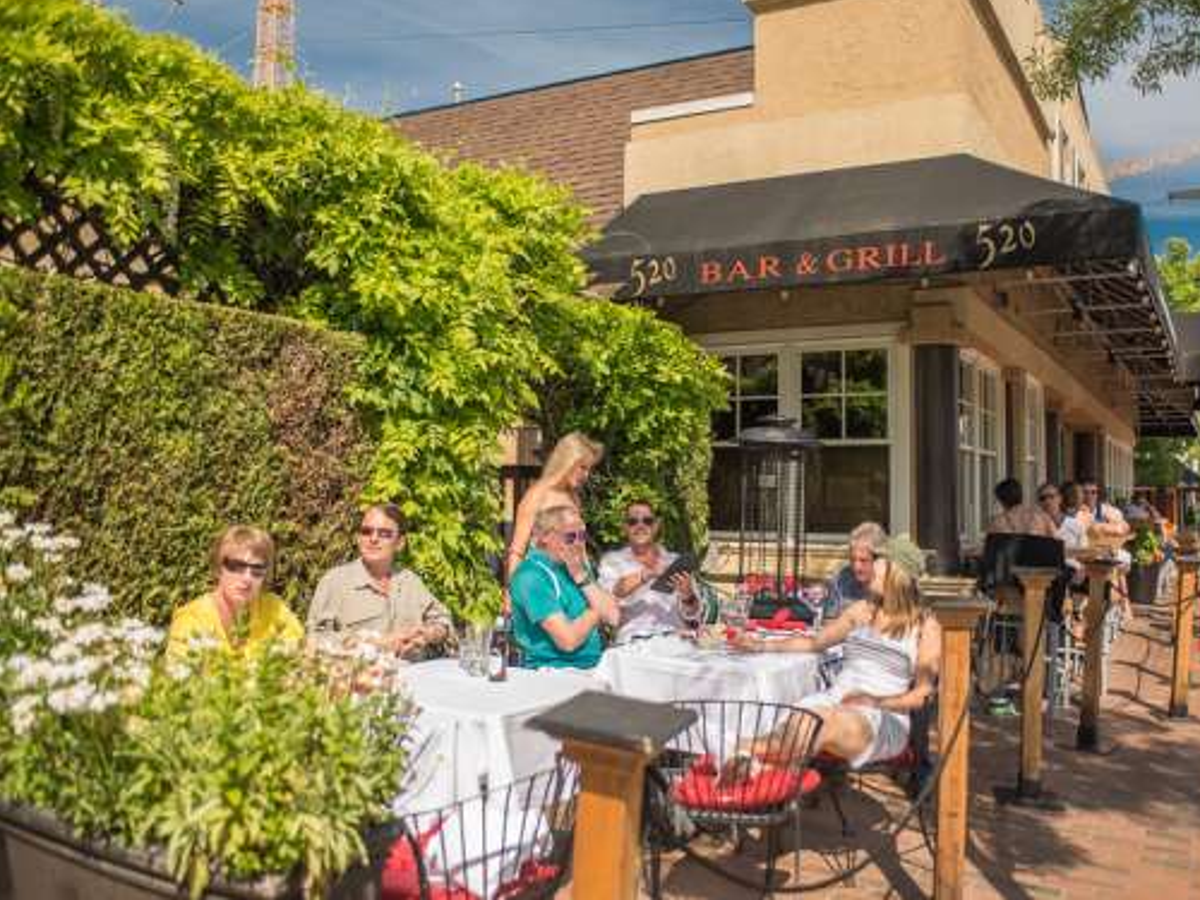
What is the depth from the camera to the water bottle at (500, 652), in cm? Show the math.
Edges: (502, 615), (497, 681)
Actual span across the line of sight ≈ 25.8 cm
Span in pixels = √((502 - 497)² + (681 - 615)²) = 66 px
Focal length ≈ 970 px
Distance = focal length × actual span / span in pixels = 970 × 25.8 / 66 = 379.2 cm
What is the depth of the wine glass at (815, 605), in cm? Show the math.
Edges: (806, 586), (820, 625)
Actual span across the line of sight ≈ 32.4 cm
Span in pixels = √((820 - 806)² + (625 - 586)²) = 41 px
Distance = focal length × actual span / span in pixels = 970 × 32.4 / 41 = 766.5 cm
